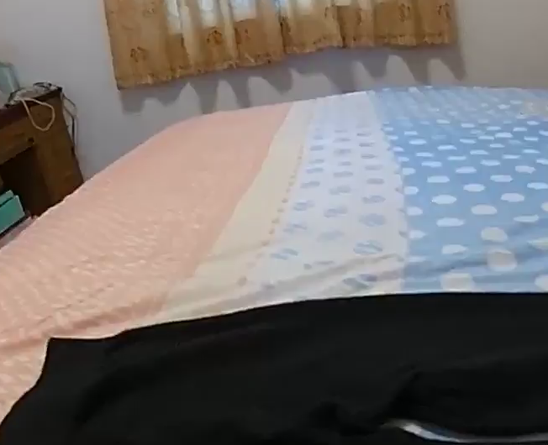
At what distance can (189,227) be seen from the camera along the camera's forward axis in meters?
0.661

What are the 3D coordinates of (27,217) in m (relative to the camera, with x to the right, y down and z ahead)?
(-1.138, -0.074, 2.214)

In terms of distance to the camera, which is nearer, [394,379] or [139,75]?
[394,379]

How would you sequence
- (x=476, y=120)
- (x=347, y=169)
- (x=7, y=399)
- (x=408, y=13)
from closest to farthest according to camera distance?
(x=7, y=399), (x=347, y=169), (x=476, y=120), (x=408, y=13)

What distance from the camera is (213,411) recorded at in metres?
0.309

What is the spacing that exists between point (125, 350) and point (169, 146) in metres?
0.884

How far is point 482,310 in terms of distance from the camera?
1.258ft

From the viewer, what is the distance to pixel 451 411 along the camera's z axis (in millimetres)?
281

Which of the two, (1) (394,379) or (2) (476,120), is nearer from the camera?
(1) (394,379)

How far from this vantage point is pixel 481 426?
26.6 cm

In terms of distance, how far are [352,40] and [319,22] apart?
162mm

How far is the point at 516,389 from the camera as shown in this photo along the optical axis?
0.287 m

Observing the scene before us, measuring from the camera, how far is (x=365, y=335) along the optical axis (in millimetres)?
373

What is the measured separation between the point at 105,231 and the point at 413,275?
44.7cm

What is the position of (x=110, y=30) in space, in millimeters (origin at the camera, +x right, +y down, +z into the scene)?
(-765, -961, 2285)

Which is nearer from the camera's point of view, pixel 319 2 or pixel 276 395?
pixel 276 395

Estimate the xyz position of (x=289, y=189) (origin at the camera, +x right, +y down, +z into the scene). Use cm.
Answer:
(2.2, -4.8, 74.5)

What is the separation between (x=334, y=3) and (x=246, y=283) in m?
1.948

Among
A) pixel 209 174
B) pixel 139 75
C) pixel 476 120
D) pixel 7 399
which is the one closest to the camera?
pixel 7 399

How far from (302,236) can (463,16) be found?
1.946 metres

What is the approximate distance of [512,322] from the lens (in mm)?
362

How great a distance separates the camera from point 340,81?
230.3cm

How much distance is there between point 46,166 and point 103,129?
1.212 ft
